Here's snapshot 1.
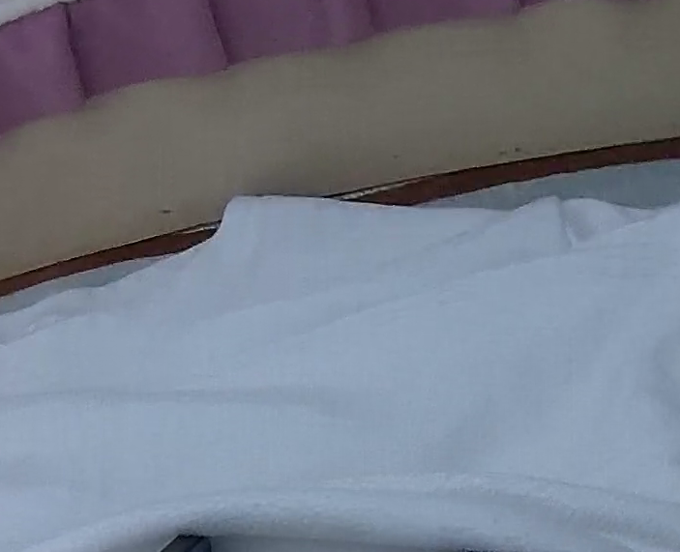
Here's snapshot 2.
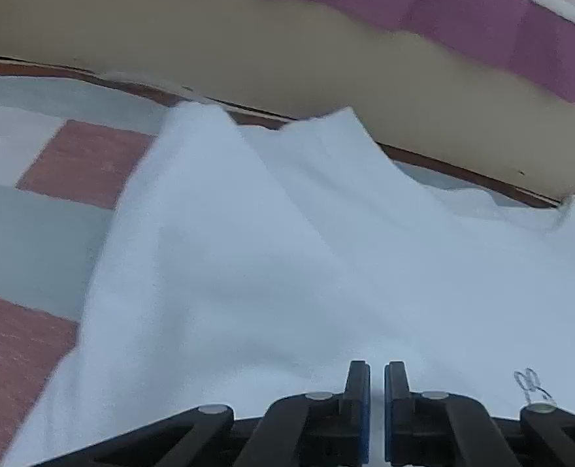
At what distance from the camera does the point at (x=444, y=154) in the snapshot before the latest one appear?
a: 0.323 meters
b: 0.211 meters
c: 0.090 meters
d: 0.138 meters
a
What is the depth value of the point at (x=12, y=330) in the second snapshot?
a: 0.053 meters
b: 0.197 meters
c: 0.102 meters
b
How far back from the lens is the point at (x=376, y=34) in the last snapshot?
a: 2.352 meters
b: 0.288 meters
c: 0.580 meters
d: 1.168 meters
b
